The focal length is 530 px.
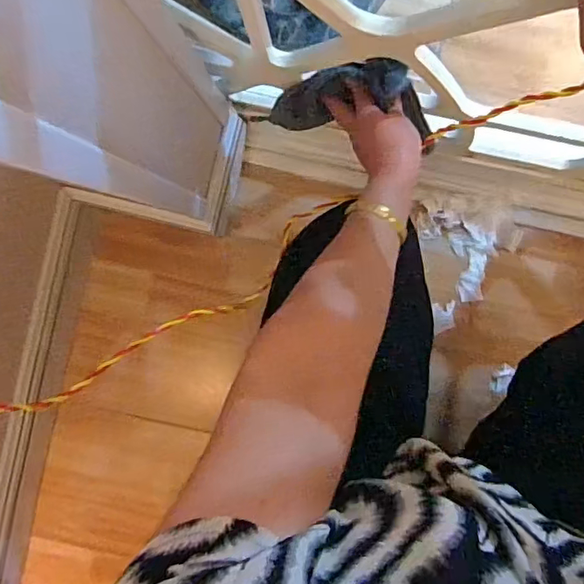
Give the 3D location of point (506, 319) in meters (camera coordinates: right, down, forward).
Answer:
(0.329, 0.041, 0.791)

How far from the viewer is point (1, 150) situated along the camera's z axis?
0.285m

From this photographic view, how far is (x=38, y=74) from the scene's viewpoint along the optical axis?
29.4 centimetres

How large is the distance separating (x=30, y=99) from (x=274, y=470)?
25.4cm

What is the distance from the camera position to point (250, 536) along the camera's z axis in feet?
0.883

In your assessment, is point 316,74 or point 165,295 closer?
point 316,74

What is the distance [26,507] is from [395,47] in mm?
799

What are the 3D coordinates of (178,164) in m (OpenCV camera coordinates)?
(-0.123, -0.139, 0.576)

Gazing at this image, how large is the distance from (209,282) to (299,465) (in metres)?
0.509

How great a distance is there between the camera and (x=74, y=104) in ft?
1.113

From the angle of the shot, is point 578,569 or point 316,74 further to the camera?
point 316,74

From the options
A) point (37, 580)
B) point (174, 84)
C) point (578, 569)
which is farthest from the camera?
point (37, 580)

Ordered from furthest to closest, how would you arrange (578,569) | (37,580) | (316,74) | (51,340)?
(37,580), (51,340), (316,74), (578,569)

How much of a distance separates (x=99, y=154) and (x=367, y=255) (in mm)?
219

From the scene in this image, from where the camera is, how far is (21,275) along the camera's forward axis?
69.3cm

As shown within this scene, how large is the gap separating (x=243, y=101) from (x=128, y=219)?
23.2cm

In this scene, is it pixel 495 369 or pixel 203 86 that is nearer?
pixel 203 86

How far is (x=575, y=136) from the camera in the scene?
575mm

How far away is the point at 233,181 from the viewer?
2.532 ft

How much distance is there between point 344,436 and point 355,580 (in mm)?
110

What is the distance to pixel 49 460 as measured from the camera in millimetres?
817

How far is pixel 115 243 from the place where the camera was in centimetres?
76.8

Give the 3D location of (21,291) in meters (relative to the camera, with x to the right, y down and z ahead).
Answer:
(-0.350, -0.002, 0.699)
